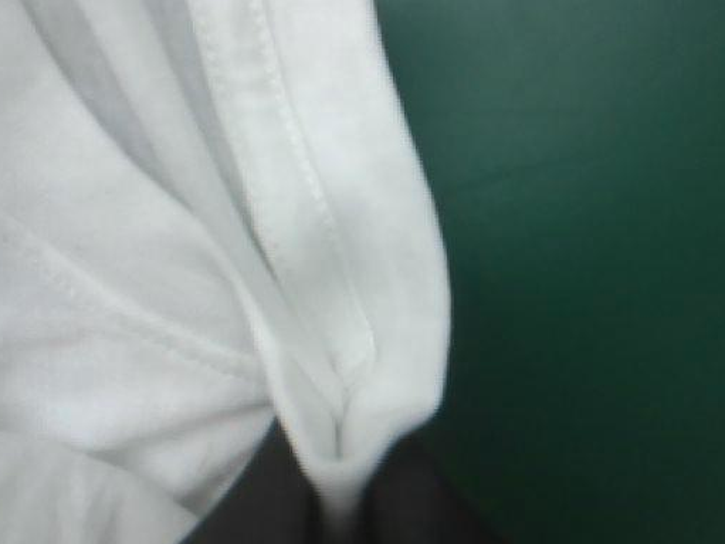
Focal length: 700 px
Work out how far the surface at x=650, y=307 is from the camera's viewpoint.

111 mm

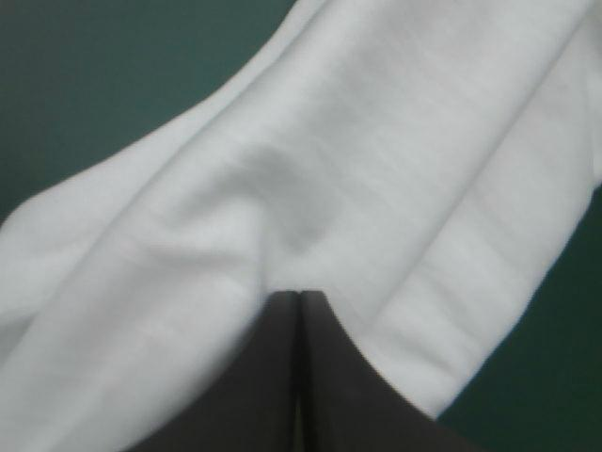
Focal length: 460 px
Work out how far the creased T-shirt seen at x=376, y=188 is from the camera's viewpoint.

126 mm

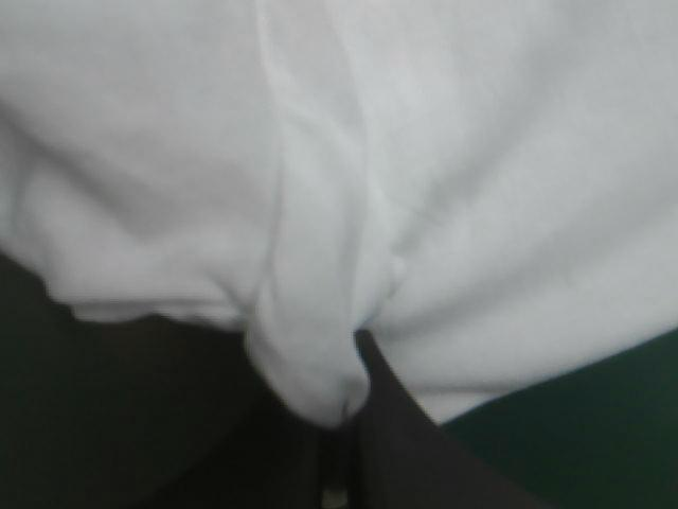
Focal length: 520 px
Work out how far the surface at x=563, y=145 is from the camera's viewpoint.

101 mm

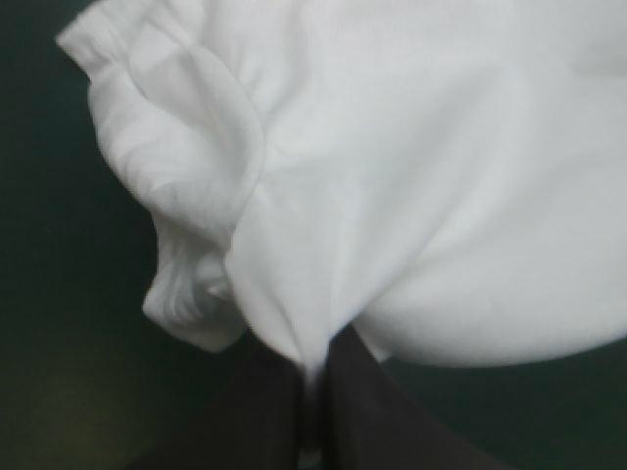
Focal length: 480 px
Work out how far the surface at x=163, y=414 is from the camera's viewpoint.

251 mm

